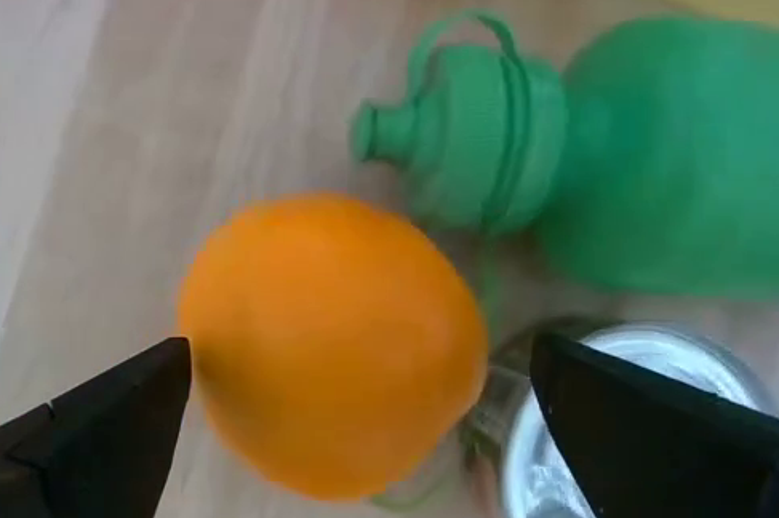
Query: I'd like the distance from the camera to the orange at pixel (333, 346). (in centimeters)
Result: 10.6
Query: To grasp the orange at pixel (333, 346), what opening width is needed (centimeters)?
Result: 7.1
